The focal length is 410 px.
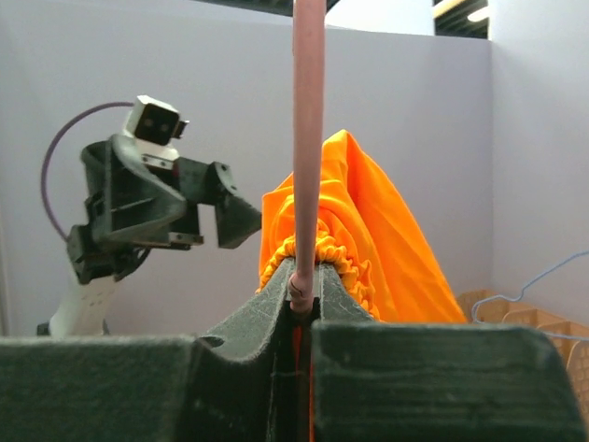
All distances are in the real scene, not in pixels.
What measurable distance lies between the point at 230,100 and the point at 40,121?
0.318 m

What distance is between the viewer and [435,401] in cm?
3.0

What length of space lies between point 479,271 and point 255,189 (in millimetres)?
587

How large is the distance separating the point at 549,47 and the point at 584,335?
0.561 metres

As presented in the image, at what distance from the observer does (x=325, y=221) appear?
0.585 feet

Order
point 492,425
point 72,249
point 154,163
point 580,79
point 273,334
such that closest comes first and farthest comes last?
point 492,425, point 273,334, point 154,163, point 72,249, point 580,79

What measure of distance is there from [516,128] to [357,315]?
0.932 metres

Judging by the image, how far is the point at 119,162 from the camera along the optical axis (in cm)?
37.5

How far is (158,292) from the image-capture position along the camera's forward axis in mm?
796

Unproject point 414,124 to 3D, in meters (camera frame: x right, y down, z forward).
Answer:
(0.268, -0.214, 0.879)

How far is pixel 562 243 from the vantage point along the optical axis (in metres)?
0.764

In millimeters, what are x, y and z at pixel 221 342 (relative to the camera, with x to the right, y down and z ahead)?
(-13, 22, 73)

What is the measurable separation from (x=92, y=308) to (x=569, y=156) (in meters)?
0.852

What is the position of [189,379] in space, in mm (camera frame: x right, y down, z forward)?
(-9, 13, 34)

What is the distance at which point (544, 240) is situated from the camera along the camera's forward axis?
0.805 m

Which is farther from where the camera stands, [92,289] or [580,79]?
[580,79]

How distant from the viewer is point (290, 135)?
0.812 metres

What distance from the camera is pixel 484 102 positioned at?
911 millimetres

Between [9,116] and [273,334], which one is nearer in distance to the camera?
[273,334]

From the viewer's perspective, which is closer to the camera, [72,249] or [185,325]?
[72,249]

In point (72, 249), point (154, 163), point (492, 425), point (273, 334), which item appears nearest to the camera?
point (492, 425)

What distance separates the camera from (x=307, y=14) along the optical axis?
0.072m

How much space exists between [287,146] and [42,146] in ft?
1.387
